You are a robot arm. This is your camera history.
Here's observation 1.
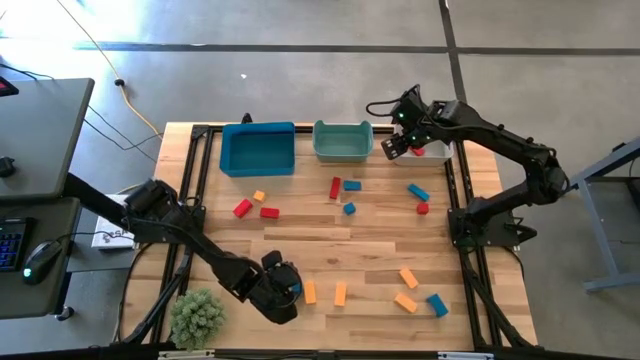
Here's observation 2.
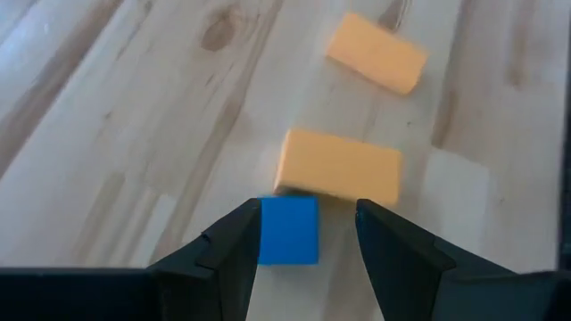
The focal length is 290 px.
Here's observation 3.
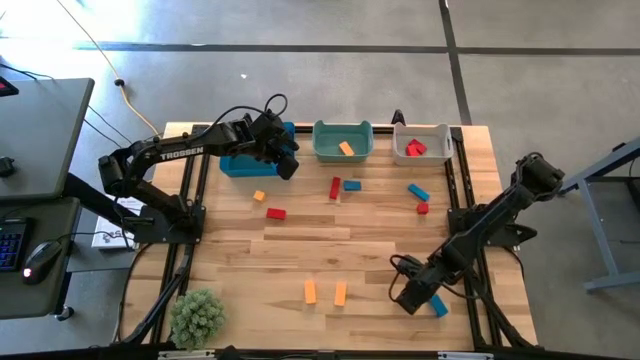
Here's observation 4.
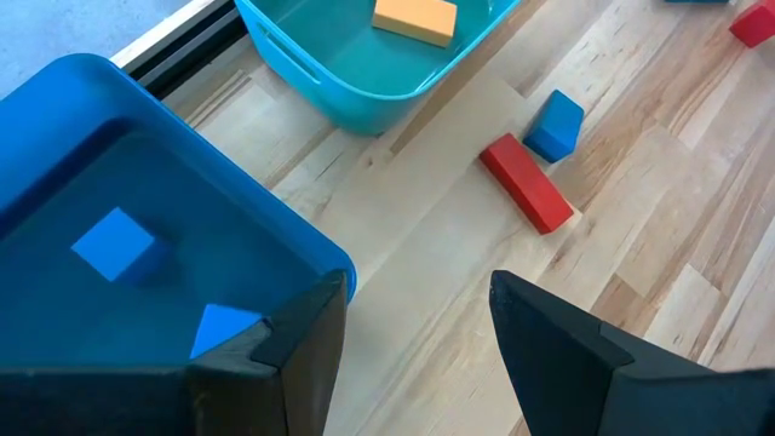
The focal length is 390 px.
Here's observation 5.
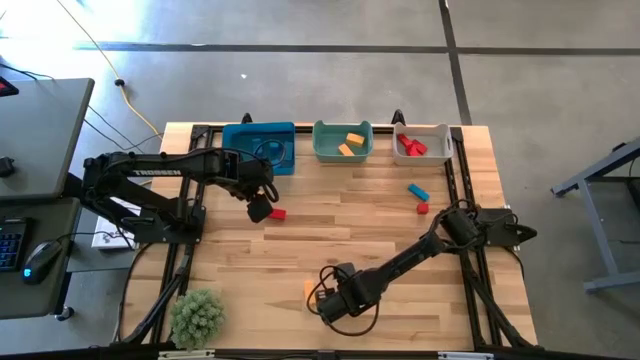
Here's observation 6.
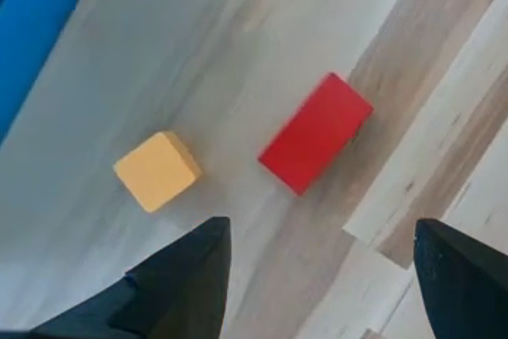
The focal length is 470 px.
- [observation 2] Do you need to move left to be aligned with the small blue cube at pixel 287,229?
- Yep
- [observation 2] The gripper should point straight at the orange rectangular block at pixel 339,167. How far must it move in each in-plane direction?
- 1.5 cm right; 0.5 cm up
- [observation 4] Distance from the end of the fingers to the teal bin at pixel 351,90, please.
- Approximately 12.7 cm
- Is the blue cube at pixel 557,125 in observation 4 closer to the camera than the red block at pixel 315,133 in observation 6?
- Nope
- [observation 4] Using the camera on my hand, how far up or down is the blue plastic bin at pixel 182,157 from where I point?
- 0.9 cm up
